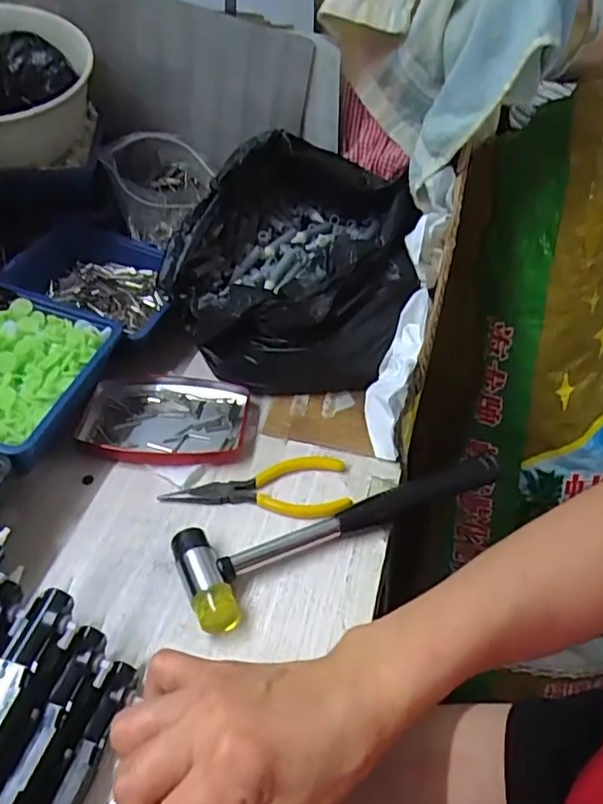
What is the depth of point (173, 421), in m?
0.455
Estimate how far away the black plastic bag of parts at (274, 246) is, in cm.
51.4
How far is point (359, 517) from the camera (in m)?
0.379
